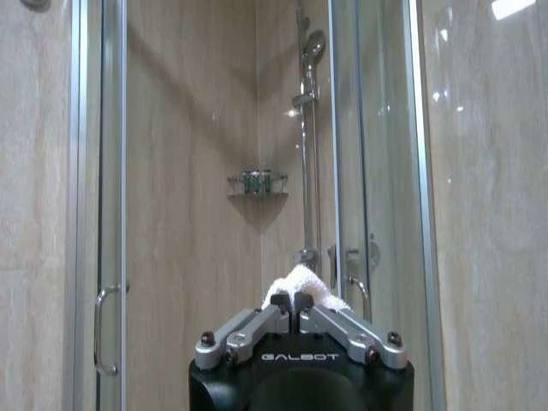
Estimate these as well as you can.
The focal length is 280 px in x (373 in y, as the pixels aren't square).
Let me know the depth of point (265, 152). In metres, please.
Close to 1.576 m.

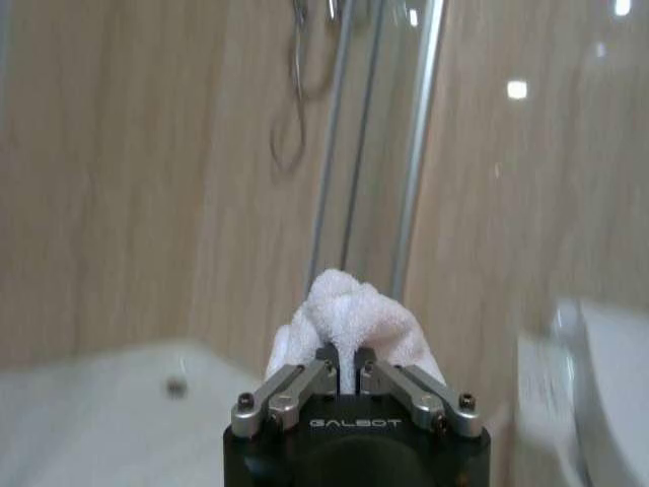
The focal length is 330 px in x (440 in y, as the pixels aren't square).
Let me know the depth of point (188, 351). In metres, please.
Close to 1.332 m.

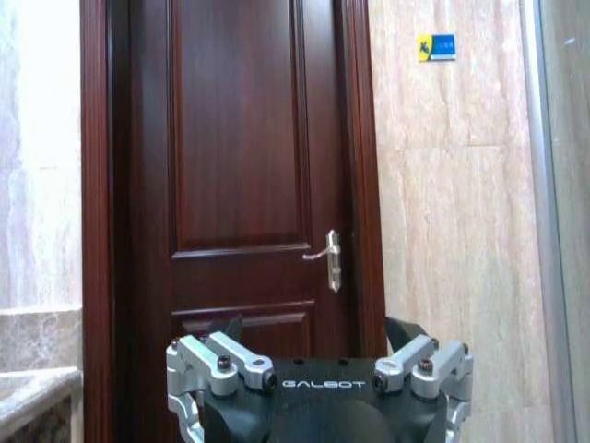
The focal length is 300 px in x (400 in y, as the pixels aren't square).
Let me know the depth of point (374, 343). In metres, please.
Close to 0.849 m.

